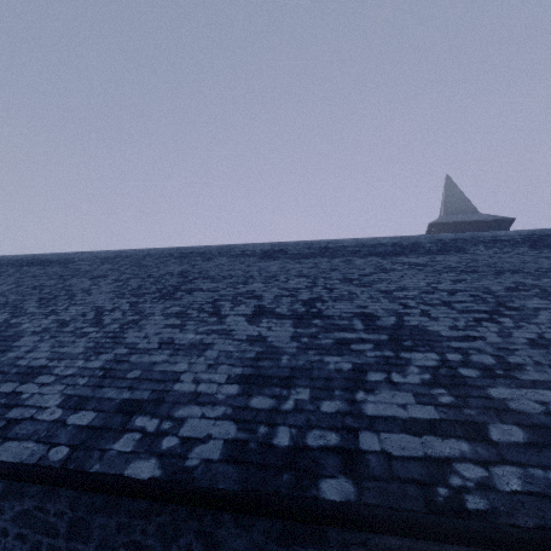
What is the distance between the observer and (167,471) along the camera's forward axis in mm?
4226

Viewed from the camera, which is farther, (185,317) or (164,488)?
(185,317)

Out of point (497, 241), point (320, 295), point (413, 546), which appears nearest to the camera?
point (413, 546)

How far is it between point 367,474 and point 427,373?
6.35 feet

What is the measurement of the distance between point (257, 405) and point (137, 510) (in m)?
1.74

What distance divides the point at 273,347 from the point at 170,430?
2169 mm

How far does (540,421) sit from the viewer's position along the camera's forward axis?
4605 mm

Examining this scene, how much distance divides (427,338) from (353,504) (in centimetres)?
333

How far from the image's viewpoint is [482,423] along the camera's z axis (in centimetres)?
462

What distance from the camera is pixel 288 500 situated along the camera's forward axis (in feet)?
12.6

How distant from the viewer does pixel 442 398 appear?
198 inches

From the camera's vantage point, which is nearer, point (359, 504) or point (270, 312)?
point (359, 504)

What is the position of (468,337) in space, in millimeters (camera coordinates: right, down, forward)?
(2943, 932, 6415)

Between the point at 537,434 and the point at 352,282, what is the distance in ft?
16.6

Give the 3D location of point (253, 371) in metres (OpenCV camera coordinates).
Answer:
(-0.36, 1.39, 5.84)

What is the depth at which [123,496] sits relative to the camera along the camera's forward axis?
163 inches

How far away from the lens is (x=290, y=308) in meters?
7.91

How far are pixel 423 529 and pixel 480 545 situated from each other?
420 millimetres

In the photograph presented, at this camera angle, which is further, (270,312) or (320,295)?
(320,295)

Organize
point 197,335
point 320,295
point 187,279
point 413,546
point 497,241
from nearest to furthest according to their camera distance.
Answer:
1. point 413,546
2. point 197,335
3. point 320,295
4. point 187,279
5. point 497,241

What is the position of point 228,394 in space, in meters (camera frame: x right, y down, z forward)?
(-0.66, 1.60, 5.39)

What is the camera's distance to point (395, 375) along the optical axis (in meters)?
5.54

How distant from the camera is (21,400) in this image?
18.4 ft
